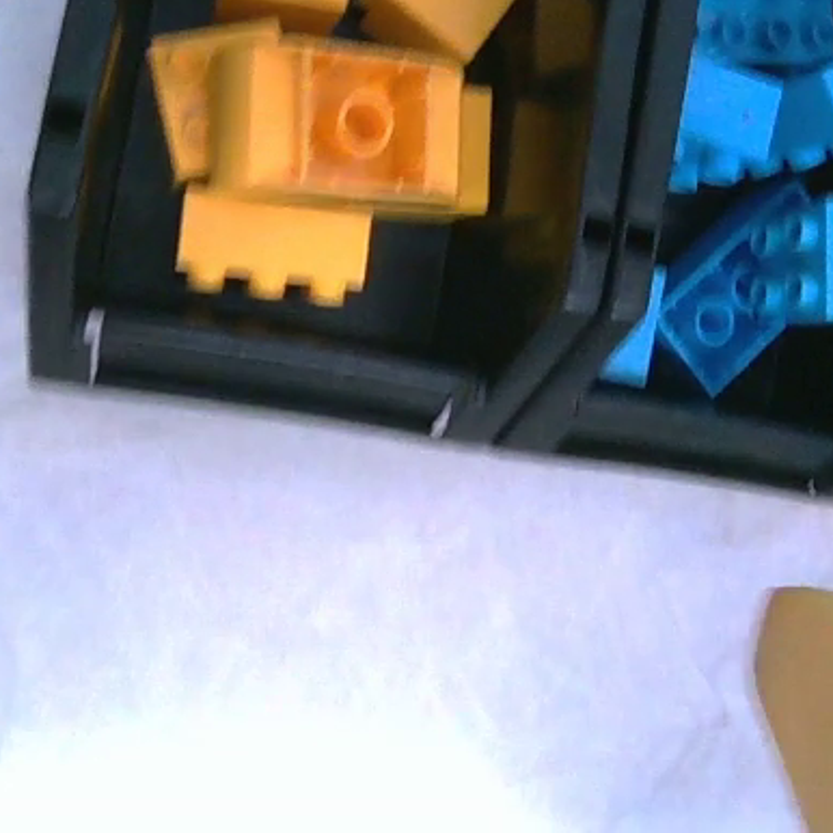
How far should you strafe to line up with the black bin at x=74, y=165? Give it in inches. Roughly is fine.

2 in to the left

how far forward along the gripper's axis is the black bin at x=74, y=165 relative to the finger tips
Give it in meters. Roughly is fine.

0.09 m

